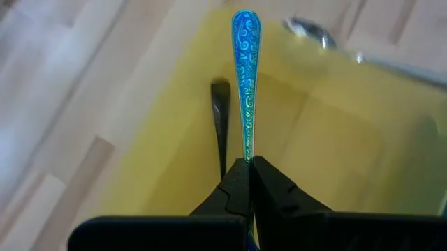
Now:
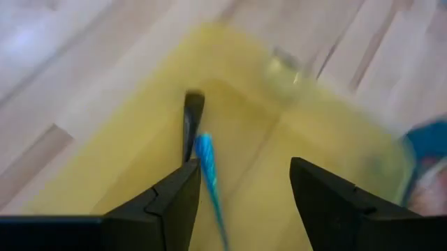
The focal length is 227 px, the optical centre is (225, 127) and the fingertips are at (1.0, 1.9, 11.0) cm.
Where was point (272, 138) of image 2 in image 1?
[303, 115]
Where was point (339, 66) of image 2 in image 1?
[372, 22]
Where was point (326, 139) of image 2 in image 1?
[363, 107]
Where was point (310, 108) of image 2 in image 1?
[341, 78]
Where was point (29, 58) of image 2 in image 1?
[68, 69]
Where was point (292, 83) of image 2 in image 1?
[318, 53]
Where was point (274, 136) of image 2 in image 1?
[305, 113]
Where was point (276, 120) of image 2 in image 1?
[305, 95]
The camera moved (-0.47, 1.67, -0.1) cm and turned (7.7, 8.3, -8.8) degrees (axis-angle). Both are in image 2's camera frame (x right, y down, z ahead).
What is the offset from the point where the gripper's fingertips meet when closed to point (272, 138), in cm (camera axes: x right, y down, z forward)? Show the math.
In image 1: (303, 115)
Lens distortion: small
Corrected for the turn = (303, 115) rotated by (-7.7, -8.3, 8.8) degrees = (267, 155)
Shift in y = 155 - 138 = 17 px
Pixels from centre = 155 - 127 = 28 px
Depth = (focal length * move down - pixels from centre * move ahead) / shift = (227 * 1.67 - 28 * (-0.1)) / 17 = (379.09 - (-2.8)) / 17 = 381.89 / 17 = 22.5 cm
Right of the camera = (x - centre x) * depth / focal length = (272 - 225) * 22.5 / 227 = 4.7 cm
Down from the camera = (y - centre y) * depth / focal length = (138 - 127) * 22.5 / 227 = 1.1 cm
Offset = (right, down, depth) - fingertips = (4.7, 1.1, 22.5) - (1.0, 1.9, 11.0) = (3.7, -0.8, 11.5) cm
Would the fingertips close on that exact spot? no
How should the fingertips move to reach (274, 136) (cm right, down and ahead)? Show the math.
In image 1: (305, 113)
Lens distortion: small
Corrected for the turn = (305, 113) rotated by (-7.7, -8.3, 8.8) degrees = (269, 153)
Shift in y = 153 - 136 = 17 px
Pixels from centre = 153 - 127 = 26 px
Depth = (focal length * move down - pixels from centre * move ahead) / shift = (227 * 1.67 - 26 * (-0.1)) / 17 = (379.09 - (-2.6)) / 17 = 381.69 / 17 = 22.5 cm
Right of the camera = (x - centre x) * depth / focal length = (274 - 225) * 22.5 / 227 = 4.9 cm
Down from the camera = (y - centre y) * depth / focal length = (136 - 127) * 22.5 / 227 = 0.9 cm
Offset = (right, down, depth) - fingertips = (4.9, 0.9, 22.5) - (1.0, 1.9, 11.0) = (3.9, -1.0, 11.5) cm
Would the fingertips close on that exact spot? no
